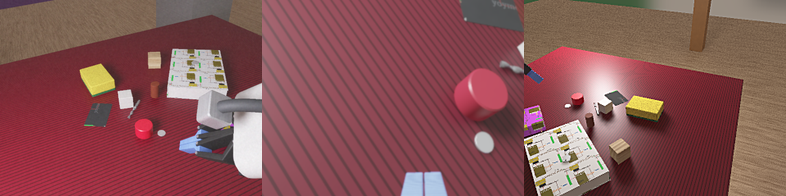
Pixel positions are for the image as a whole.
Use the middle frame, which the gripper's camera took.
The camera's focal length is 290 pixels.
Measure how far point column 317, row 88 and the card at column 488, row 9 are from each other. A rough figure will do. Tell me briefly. They're about 22 centimeters apart.
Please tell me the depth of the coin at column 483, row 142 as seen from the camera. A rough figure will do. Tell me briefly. Around 25 centimeters.
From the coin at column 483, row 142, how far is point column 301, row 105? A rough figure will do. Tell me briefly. 15 centimeters or so.
